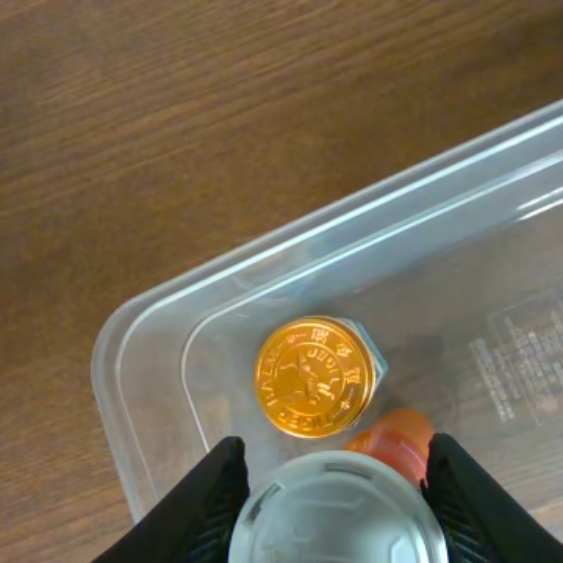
Input: Which of the white cap @ (x=335, y=510) or the gold-lidded jar could the wrist camera touch with a shorter straight move?
Output: The white cap.
Input: If they were matching objects, which would take up fewer pixels in this wrist-camera shot, the white cap @ (x=335, y=510) or the gold-lidded jar?
Output: The gold-lidded jar.
